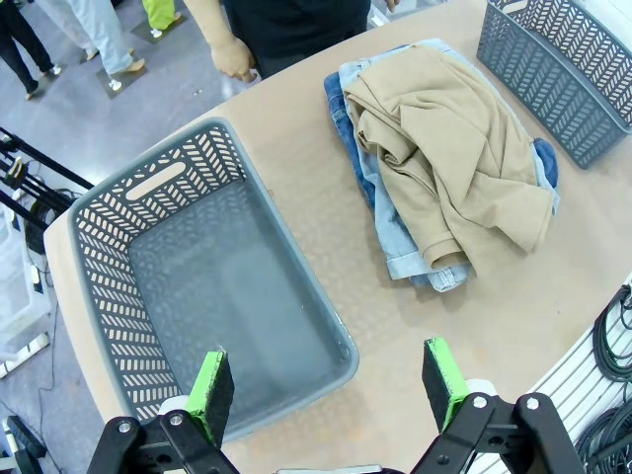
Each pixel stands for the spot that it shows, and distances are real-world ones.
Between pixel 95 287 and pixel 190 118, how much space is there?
4.887 ft

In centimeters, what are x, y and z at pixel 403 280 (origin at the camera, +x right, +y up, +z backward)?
(10.7, -5.3, -42.2)

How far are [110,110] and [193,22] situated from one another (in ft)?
2.585

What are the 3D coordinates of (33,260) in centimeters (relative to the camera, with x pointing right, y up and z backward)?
(-146.3, -11.9, -144.0)

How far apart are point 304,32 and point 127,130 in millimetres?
1415

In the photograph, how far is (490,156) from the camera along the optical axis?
345 mm

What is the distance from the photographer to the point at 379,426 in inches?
14.56

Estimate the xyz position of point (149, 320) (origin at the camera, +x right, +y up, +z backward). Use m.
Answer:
(-0.216, -0.108, -0.424)

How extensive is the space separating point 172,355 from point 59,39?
10.791 feet

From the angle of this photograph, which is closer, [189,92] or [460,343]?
[460,343]

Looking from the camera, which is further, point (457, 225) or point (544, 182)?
point (544, 182)

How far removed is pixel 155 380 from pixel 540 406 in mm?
386

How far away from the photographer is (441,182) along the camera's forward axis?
0.334 m

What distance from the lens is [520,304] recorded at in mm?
397

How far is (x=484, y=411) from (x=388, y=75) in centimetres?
36.9

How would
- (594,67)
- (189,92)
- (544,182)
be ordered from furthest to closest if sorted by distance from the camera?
(189,92)
(594,67)
(544,182)

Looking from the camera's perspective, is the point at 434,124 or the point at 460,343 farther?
the point at 460,343

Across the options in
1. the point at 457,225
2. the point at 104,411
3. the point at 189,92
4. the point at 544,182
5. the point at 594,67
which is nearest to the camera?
the point at 457,225

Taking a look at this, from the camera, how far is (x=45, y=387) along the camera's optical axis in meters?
1.252

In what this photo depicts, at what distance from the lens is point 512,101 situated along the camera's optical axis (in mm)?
494

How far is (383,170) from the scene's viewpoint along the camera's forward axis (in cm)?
36.6

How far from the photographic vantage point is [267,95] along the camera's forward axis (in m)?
0.533

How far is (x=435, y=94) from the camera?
35.4cm
